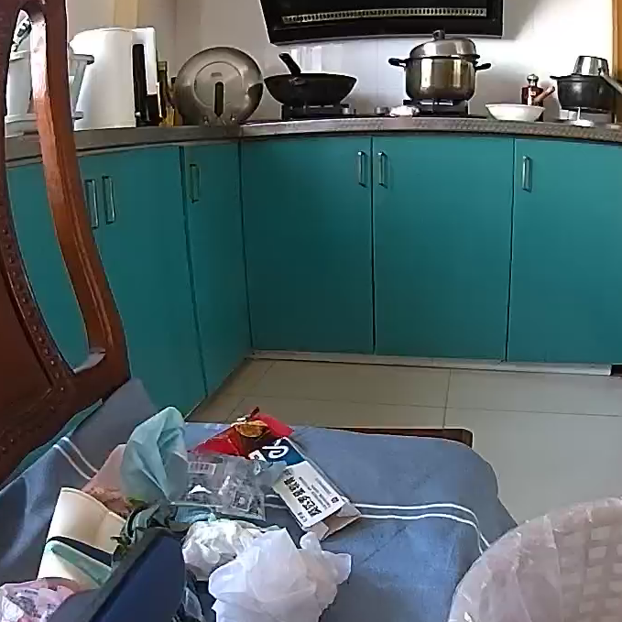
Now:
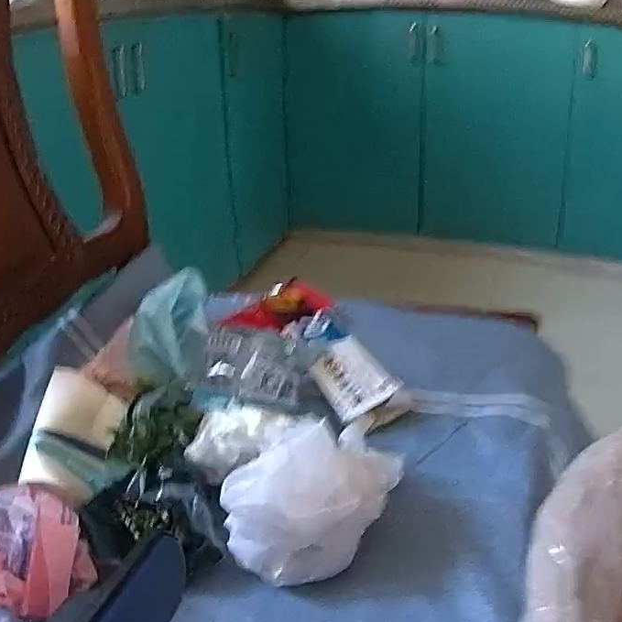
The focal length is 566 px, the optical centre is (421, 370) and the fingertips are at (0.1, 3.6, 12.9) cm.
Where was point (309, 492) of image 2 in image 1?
[276, 582]
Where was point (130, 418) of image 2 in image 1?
[129, 529]
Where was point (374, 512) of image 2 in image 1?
[328, 598]
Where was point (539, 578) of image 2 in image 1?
out of view
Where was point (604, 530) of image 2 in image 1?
[517, 606]
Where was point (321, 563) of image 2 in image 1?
out of view
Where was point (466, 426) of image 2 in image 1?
[405, 529]
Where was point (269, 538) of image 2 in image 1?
[247, 619]
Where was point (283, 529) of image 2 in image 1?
[257, 612]
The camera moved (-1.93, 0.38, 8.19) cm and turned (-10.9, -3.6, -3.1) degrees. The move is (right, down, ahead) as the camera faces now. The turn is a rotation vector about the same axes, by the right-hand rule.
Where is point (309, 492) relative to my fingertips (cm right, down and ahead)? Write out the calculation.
Match in image 1: (276, 582)
Lens distortion: too large to triangulate
Depth by eye ≈ 24.6 cm
Right of the camera ≈ -5.0 cm
Down from the camera ≈ 5.5 cm
Offset = (right, down, depth) - fingertips = (-5.0, 5.5, 24.6) - (0.1, 3.6, 12.9) = (-5.1, 1.9, 11.7) cm
Between the fingers? no
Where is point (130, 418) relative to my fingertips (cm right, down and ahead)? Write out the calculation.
Match in image 1: (129, 529)
Lens distortion: too large to triangulate
Depth by eye ≈ 29.0 cm
Right of the camera ≈ -16.5 cm
Down from the camera ≈ 2.7 cm
Offset = (right, down, depth) - fingertips = (-16.5, 2.7, 29.0) - (0.1, 3.6, 12.9) = (-16.6, -0.9, 16.1) cm
Between the fingers? no
